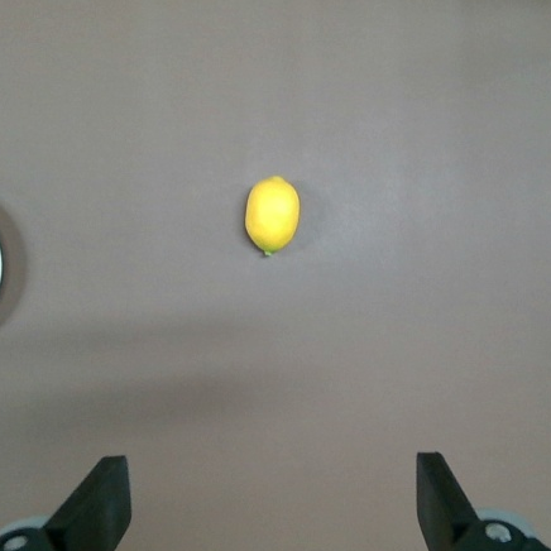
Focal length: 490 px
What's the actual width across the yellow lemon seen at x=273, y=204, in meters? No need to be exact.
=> approx. 0.06 meters
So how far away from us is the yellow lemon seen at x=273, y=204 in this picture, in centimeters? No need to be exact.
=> approx. 55 centimeters
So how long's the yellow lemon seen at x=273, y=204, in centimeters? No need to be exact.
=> approx. 9 centimeters
